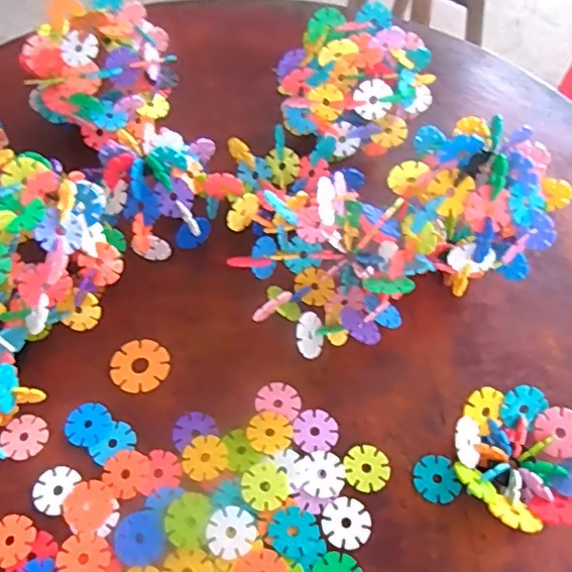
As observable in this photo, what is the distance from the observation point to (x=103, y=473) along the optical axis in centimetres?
37.9

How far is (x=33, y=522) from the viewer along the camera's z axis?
14.25 inches

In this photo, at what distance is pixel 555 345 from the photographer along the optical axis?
447 mm

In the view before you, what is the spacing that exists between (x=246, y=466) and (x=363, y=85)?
31.6cm

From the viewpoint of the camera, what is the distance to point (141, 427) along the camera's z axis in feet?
1.32

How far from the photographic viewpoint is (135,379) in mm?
423

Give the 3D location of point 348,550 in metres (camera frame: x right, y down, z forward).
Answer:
(0.040, 0.169, 0.358)

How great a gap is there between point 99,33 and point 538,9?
56.25 inches

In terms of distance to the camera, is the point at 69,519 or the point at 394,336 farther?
the point at 394,336

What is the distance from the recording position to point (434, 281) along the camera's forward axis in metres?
0.48

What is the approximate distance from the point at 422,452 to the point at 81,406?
246mm

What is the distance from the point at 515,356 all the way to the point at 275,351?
184 millimetres

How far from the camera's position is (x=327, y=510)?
1.219 ft

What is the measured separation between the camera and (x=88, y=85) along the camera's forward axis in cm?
49.5

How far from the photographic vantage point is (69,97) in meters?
0.50

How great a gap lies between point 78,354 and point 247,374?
5.18 inches

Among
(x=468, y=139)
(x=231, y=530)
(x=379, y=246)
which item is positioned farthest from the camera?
(x=379, y=246)

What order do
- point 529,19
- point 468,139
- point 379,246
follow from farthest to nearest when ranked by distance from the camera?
point 529,19
point 379,246
point 468,139

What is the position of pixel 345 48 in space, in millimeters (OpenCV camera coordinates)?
(48, -190, 473)

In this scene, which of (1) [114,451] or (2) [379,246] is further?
(2) [379,246]

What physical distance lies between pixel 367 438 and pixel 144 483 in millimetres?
157

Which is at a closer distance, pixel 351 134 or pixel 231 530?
pixel 231 530

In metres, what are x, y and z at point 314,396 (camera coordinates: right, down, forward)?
(0.021, 0.082, 0.418)
